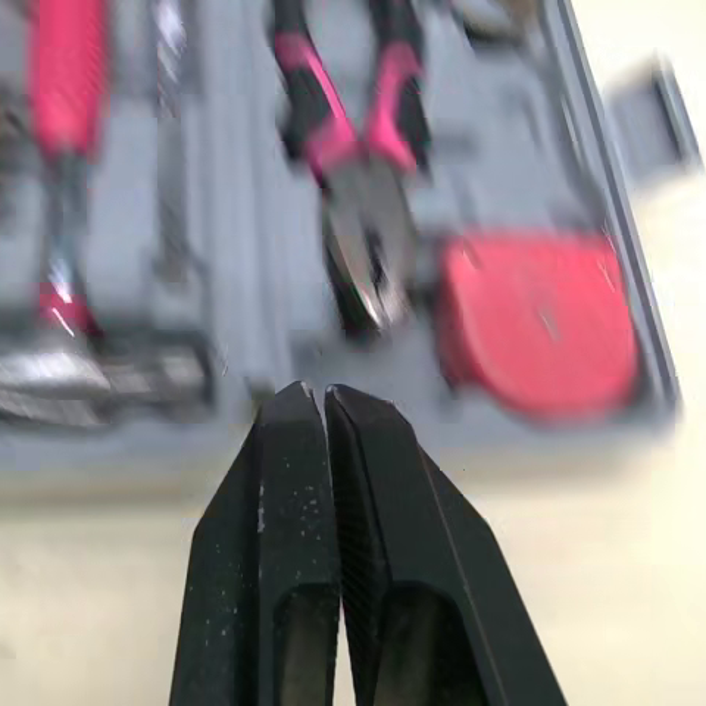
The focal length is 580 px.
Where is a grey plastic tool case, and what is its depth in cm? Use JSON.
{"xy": [531, 150], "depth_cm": 19.9}
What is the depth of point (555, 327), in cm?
16.7
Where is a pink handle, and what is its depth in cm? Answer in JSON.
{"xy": [66, 43], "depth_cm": 17.2}
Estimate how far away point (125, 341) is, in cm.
15.4
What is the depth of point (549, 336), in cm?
16.5
